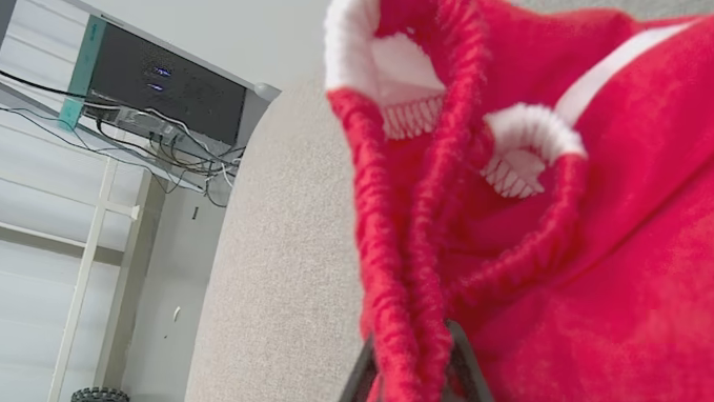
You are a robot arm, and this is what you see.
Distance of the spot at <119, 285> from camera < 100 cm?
No.
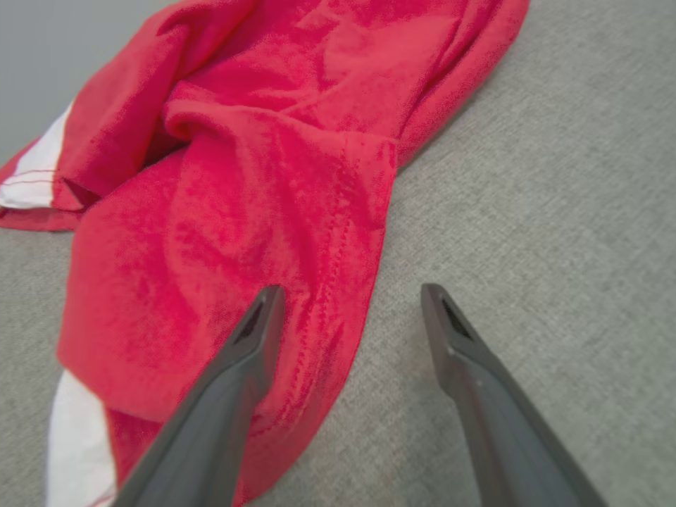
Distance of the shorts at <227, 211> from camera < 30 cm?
Yes.
